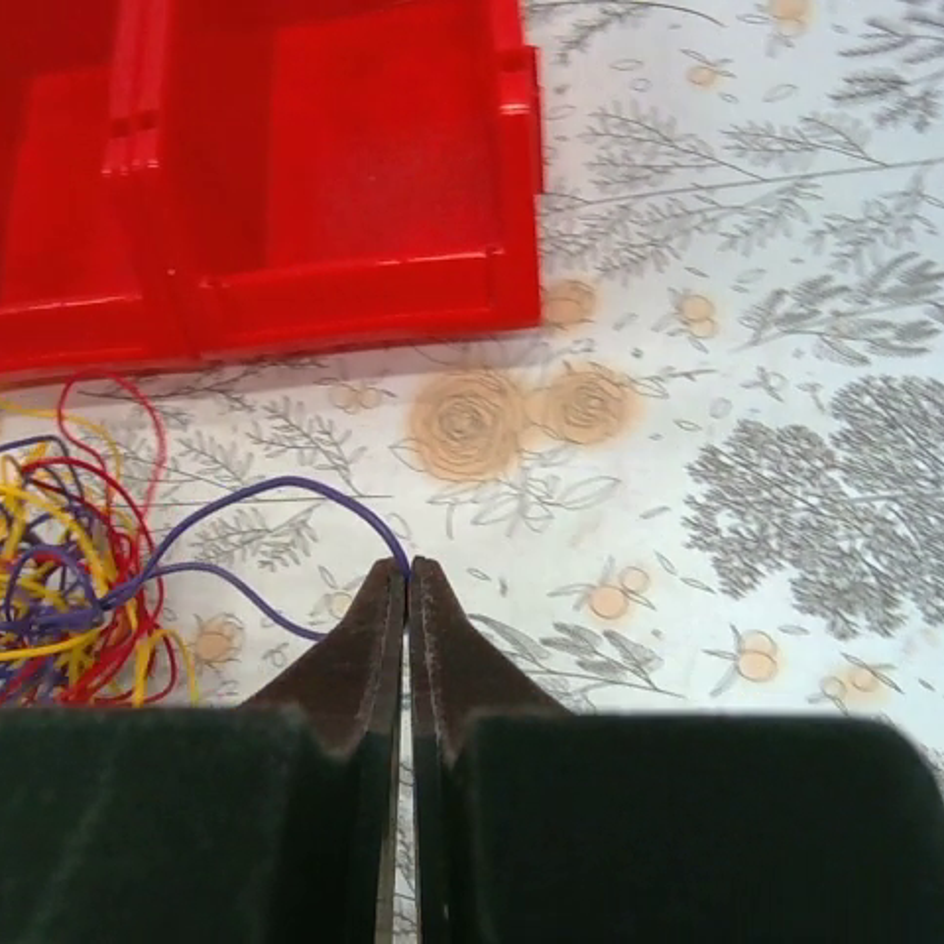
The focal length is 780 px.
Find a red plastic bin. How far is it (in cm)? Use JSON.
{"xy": [325, 166], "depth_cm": 31.0}
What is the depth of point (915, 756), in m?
0.034
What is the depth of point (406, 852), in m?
0.080
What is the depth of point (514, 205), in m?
0.228
